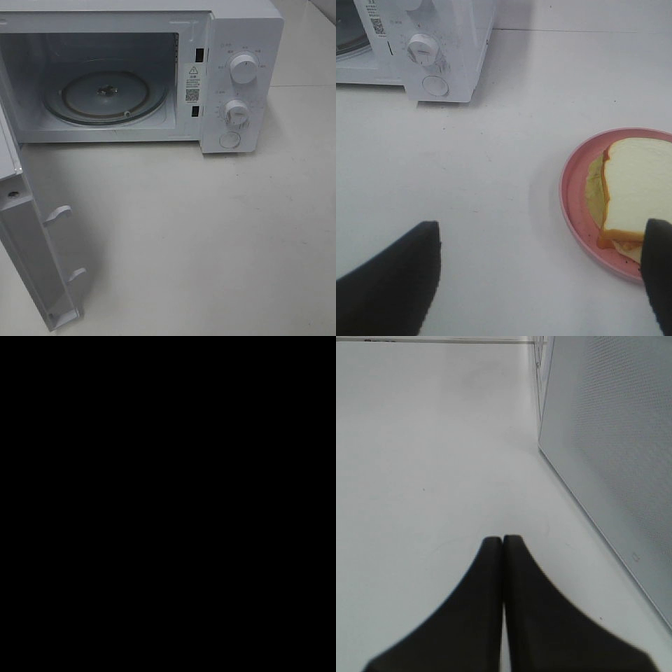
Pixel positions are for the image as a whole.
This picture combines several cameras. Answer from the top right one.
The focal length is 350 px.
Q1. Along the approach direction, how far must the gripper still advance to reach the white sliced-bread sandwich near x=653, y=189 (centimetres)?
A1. 23.4 centimetres.

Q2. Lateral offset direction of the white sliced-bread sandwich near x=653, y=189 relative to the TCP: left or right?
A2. Right.

